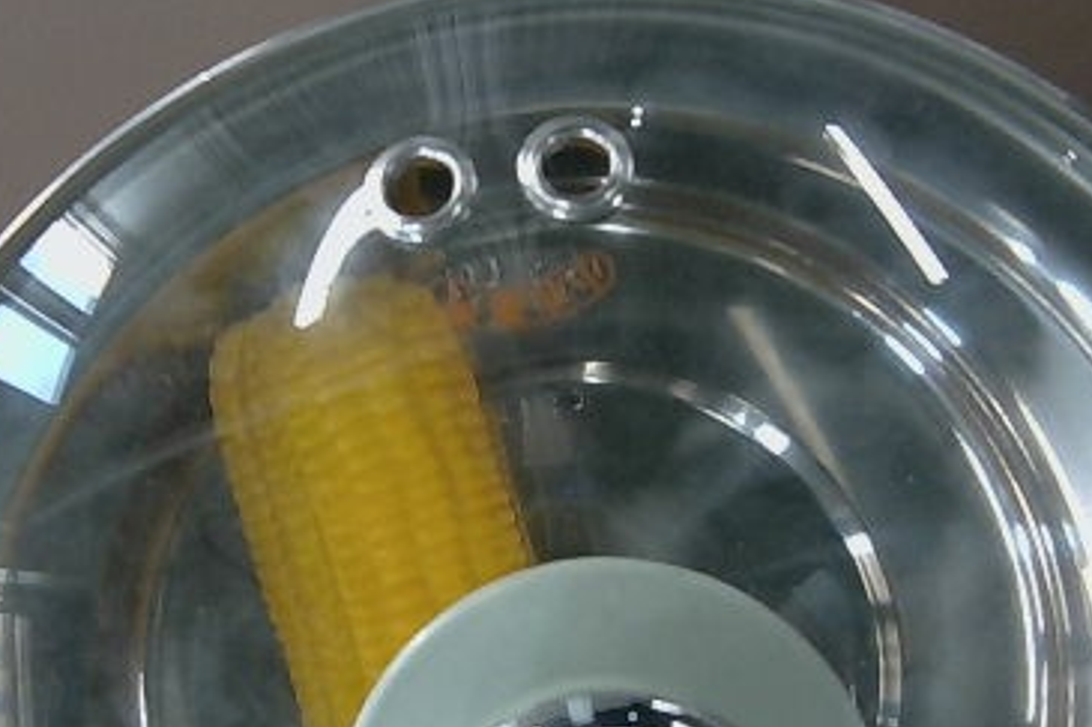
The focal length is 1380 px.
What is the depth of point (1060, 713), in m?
0.27
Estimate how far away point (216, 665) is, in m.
0.28
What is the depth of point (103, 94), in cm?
34.6
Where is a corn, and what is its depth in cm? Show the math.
Pixel: (357, 444)
Edge pixels: (254, 558), (508, 478)
Size in the image = sqrt((508 - 254)^2 + (558 - 478)^2) = 266 px
True size ≈ 4.9 cm
Distance from the camera = focal length * true size / size in the image = 1380 * 4.9 / 266 = 25.4 cm
